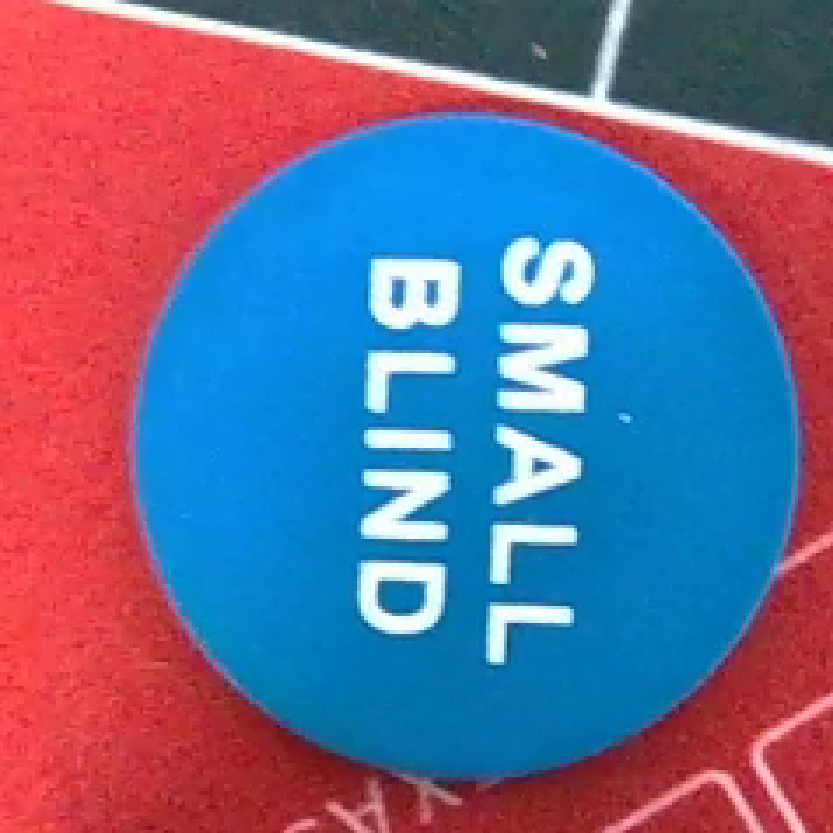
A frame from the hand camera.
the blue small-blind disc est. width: 5 cm
